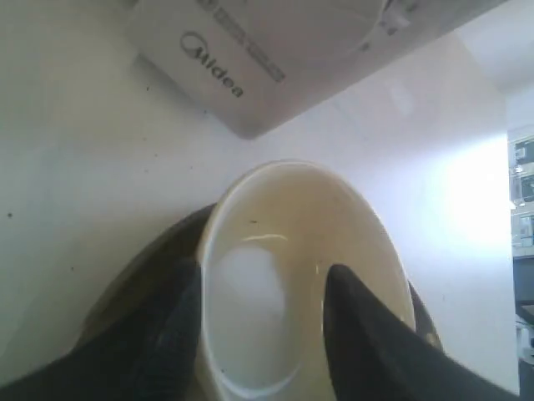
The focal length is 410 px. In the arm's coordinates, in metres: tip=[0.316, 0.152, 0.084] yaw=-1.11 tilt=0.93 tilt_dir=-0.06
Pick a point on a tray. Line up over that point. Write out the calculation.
Tray: pixel (138, 285)
Spot straight below the gripper: (153, 316)
Gap right in the picture: about -0.013 m
Gap up in the picture: about 0.011 m
Picture right, in the arm's axes = (cos(yaw), sin(yaw)) = (cos(-1.11), sin(-1.11)) = (0.445, -0.896)
Picture up, in the arm's axes = (-sin(yaw), cos(yaw)) = (0.896, 0.445)
Move = gap right * picture right + gap up * picture up = -0.013 * (0.445, -0.896) + 0.011 * (0.896, 0.445) = (0.004, 0.017) m
Target = tip + move = (0.316, 0.152) + (0.004, 0.017) = (0.320, 0.169) m
Distance to move = sqrt(0.004^2 + 0.017^2) = 0.017 m
Already lined up (within 0.02 m)? 0.017 < 0.02, so yes
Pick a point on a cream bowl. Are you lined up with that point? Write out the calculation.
Cream bowl: pixel (292, 217)
Spot straight below the gripper: (153, 316)
Gap right in the picture: about 0.063 m
Gap up in the picture: about 0.053 m
Picture right, in the arm's axes = (cos(yaw), sin(yaw)) = (cos(-1.11), sin(-1.11)) = (0.445, -0.896)
Picture up, in the arm's axes = (-sin(yaw), cos(yaw)) = (0.896, 0.445)
Move = gap right * picture right + gap up * picture up = 0.063 * (0.445, -0.896) + 0.053 * (0.896, 0.445) = (0.076, -0.033) m
Target = tip + move = (0.316, 0.152) + (0.076, -0.033) = (0.392, 0.119) m
Distance to move = sqrt(0.076^2 + (-0.033)^2) = 0.083 m
Lined up (within 0.02 m)? 0.083 >= 0.02, so no
